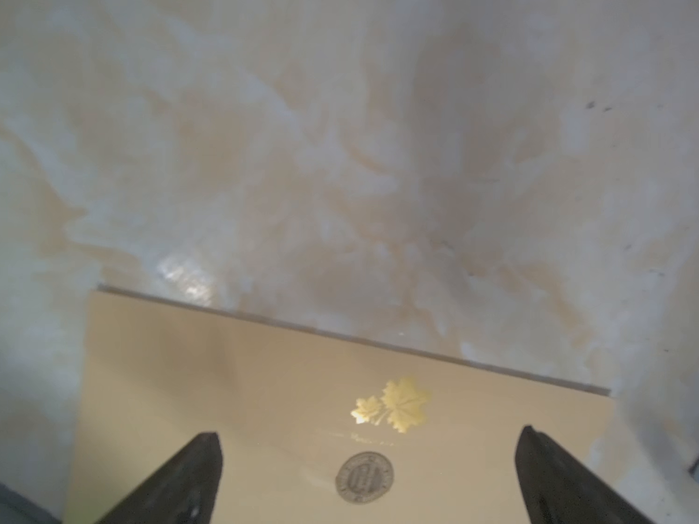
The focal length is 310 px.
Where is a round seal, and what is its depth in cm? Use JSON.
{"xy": [364, 477], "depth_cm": 13.6}
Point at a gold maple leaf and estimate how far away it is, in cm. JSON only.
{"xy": [392, 403], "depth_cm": 13.1}
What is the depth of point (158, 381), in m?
0.114
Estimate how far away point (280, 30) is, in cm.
10.0
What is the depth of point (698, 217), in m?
0.139
